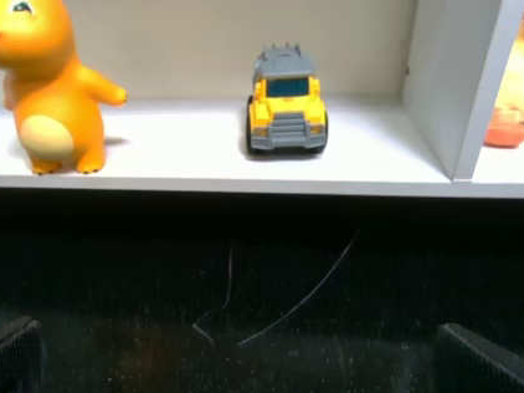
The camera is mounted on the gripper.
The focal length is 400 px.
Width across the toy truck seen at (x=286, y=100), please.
About 55 millimetres, judging by the image.
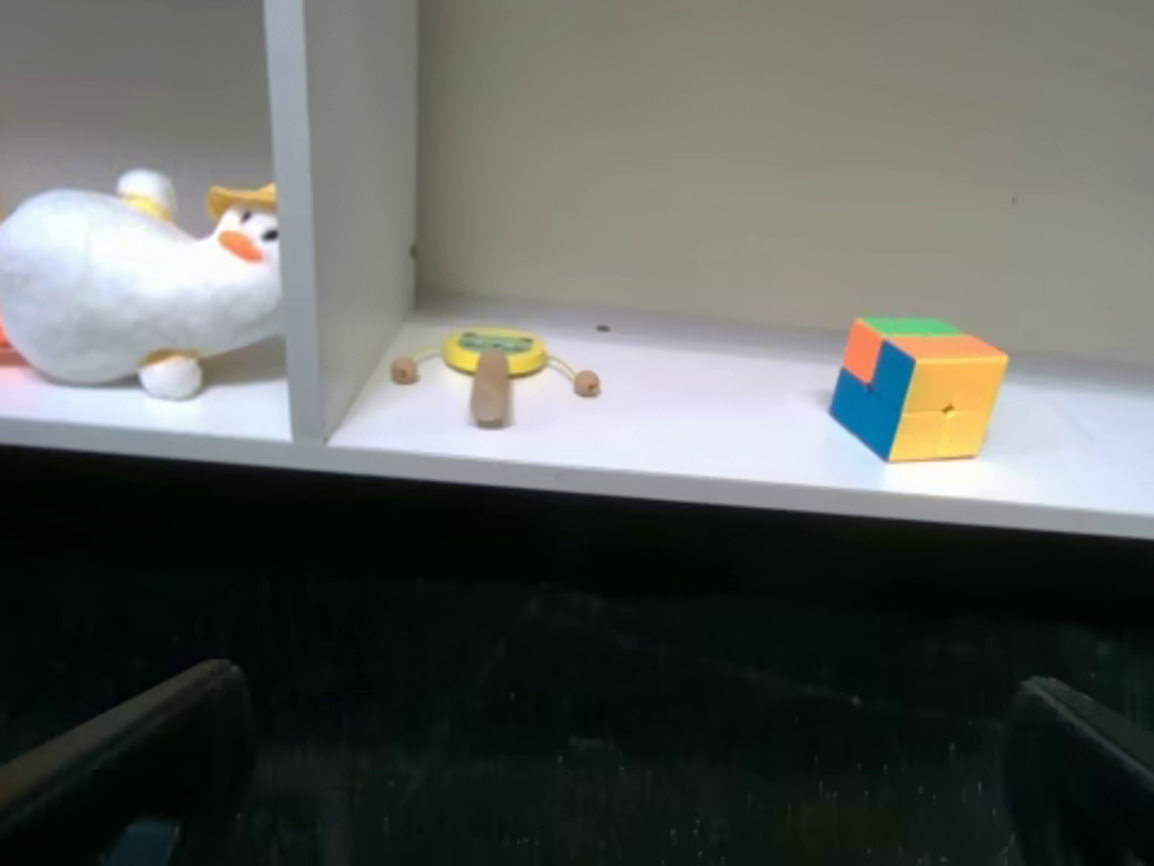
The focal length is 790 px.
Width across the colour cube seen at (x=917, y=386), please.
About 72 millimetres, judging by the image.
